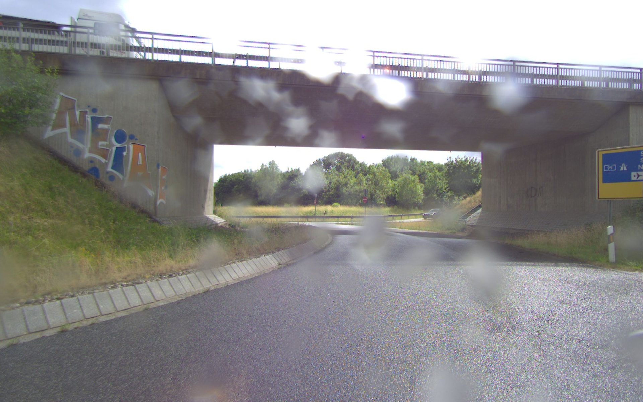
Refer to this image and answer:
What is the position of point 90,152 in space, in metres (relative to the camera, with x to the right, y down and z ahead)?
(-8.55, -1.81, 12.10)

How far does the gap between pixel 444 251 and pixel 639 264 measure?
4.74 meters

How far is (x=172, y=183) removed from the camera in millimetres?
14692

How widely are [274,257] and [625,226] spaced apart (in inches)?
566

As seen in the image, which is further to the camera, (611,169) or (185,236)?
(611,169)

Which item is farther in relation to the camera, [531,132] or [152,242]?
[531,132]

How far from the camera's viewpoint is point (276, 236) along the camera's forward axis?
1061 centimetres

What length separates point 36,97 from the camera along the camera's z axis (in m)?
9.83

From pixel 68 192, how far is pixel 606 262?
587 inches

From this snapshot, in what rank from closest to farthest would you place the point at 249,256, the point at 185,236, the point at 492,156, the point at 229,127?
the point at 249,256, the point at 185,236, the point at 229,127, the point at 492,156

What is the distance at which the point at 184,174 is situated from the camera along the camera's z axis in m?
16.6

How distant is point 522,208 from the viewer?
860 inches

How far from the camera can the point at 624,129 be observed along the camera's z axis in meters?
15.6

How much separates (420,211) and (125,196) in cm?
4733

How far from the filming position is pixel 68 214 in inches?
330

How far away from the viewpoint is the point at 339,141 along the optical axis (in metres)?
21.7

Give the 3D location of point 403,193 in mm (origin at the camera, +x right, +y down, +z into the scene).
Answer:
(14739, -1771, 60959)

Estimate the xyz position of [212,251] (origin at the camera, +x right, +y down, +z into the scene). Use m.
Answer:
(-2.59, 1.07, 7.67)

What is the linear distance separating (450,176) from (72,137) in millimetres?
74096

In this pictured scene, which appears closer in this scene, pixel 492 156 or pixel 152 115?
pixel 152 115

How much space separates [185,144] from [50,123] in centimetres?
652

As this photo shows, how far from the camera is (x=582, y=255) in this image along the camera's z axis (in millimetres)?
10105

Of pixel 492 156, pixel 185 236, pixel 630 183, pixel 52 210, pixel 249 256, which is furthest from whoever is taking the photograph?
pixel 492 156
